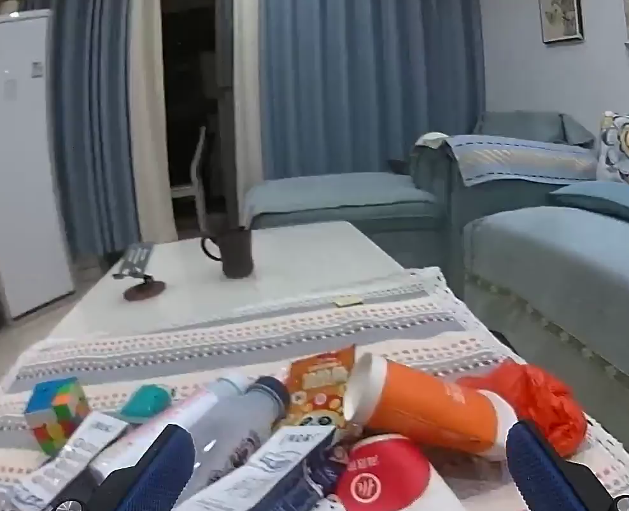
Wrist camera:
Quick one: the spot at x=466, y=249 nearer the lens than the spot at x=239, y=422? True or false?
false
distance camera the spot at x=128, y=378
approximately 1.4 feet
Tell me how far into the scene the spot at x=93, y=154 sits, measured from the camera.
approximately 6.7 feet
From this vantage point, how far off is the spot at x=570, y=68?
approximately 5.2 feet
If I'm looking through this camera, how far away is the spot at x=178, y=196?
approximately 10.8 feet
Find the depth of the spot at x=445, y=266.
approximately 4.8 feet
